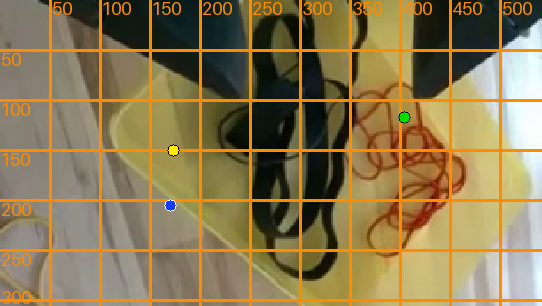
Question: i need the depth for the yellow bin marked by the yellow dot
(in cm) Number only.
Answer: 35.4

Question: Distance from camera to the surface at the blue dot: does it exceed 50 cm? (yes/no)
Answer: no

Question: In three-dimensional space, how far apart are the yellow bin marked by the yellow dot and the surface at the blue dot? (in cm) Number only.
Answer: 3.5

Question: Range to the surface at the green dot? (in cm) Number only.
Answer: 41.1

